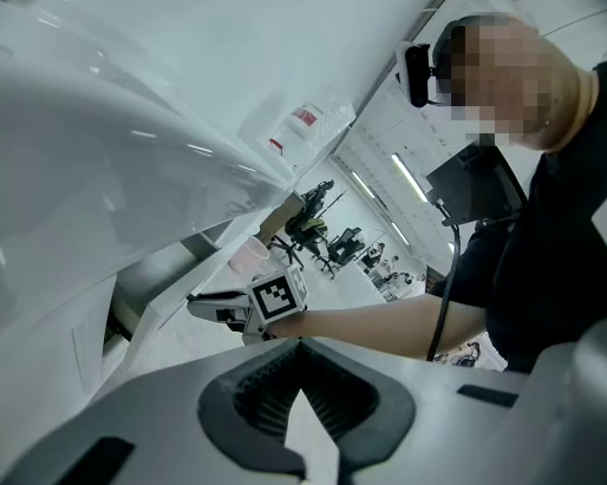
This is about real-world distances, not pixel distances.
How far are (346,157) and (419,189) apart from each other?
352.7 centimetres

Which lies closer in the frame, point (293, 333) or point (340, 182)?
point (293, 333)

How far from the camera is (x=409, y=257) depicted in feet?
21.15

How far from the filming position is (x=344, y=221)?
632.9 centimetres

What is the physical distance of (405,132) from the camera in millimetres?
2774

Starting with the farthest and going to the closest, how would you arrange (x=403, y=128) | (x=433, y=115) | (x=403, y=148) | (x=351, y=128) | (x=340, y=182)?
1. (x=340, y=182)
2. (x=351, y=128)
3. (x=403, y=148)
4. (x=403, y=128)
5. (x=433, y=115)

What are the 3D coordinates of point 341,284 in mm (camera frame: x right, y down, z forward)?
(854, 942, 3866)

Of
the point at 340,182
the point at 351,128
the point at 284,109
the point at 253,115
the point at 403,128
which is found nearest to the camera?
the point at 253,115

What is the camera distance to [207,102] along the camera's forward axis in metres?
0.55

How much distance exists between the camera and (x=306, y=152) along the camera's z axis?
2.917 ft

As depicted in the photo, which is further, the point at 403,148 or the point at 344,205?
the point at 344,205

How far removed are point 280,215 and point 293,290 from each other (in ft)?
5.84

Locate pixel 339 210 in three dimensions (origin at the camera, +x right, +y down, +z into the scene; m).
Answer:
(1.283, -1.144, 6.300)

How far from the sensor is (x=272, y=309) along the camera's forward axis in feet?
0.80

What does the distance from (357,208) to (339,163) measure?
5.745 ft

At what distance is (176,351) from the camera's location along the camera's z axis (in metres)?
0.62

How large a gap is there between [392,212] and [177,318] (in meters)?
6.85

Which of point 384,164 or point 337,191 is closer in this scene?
point 384,164

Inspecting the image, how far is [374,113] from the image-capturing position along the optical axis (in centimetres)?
305.7

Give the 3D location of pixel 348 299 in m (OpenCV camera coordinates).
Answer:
(0.960, 1.189, 3.604)

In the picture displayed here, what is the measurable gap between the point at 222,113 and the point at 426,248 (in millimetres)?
7614

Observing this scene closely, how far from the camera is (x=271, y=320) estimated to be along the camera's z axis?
24.4cm

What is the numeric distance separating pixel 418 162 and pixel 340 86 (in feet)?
8.37
